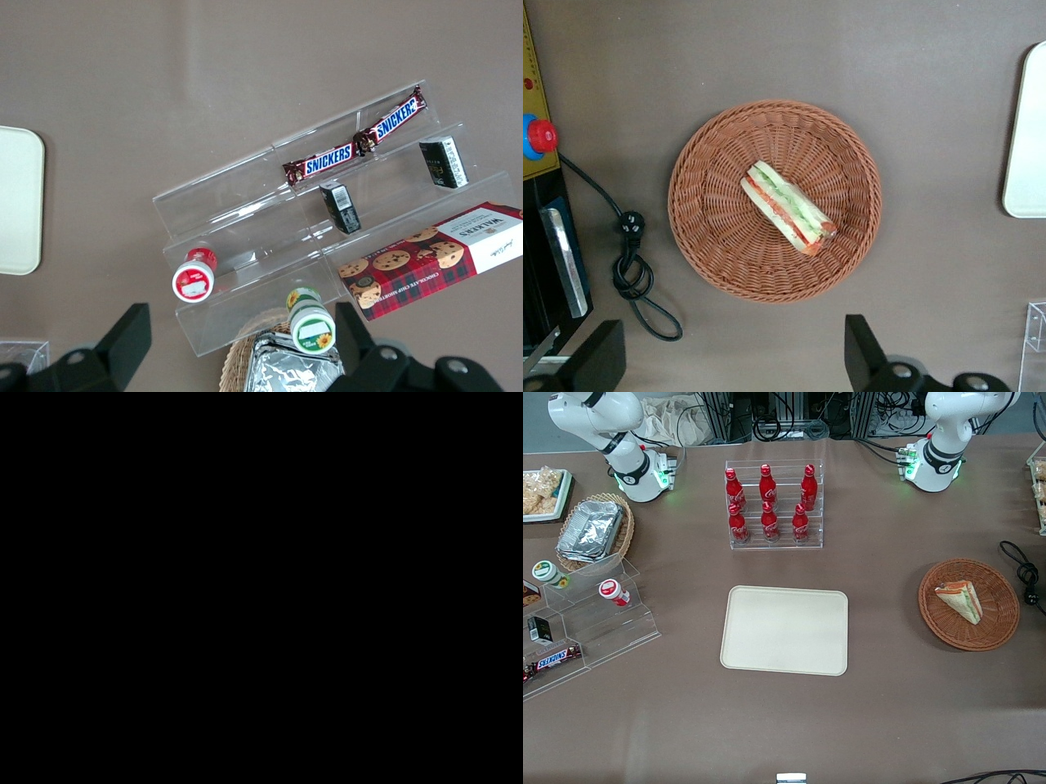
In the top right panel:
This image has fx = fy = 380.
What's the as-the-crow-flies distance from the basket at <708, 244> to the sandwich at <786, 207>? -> Roughly 15.1 centimetres
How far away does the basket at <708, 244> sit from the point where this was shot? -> Roughly 56.6 centimetres
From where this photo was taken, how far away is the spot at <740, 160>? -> Roughly 54.9 centimetres
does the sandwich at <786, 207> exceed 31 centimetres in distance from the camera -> Yes
